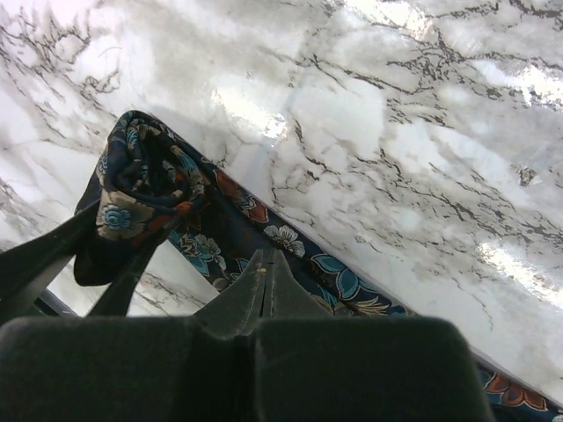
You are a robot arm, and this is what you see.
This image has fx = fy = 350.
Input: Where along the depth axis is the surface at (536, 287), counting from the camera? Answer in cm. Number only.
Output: 13.8
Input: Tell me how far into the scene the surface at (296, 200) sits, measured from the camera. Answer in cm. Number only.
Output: 17.0
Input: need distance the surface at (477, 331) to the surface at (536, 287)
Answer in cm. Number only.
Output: 3.2
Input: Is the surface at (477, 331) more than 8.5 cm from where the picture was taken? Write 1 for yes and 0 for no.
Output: 1
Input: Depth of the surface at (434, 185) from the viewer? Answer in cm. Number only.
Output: 14.1
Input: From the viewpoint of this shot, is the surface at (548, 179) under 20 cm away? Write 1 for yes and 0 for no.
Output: 1
